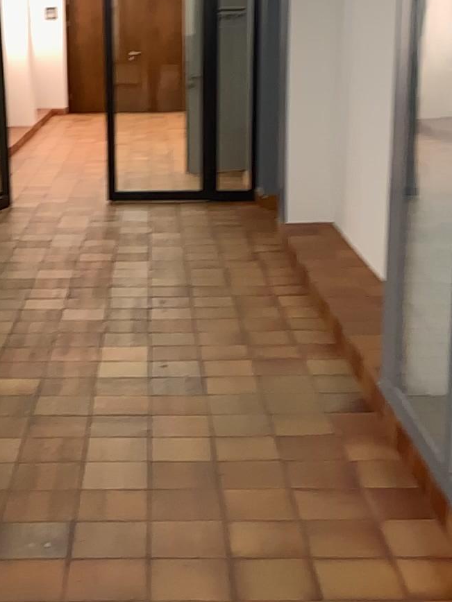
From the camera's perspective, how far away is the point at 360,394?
189 inches

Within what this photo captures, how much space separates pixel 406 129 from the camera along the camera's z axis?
13.9 feet

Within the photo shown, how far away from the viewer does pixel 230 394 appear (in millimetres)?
4736

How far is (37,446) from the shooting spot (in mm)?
4147
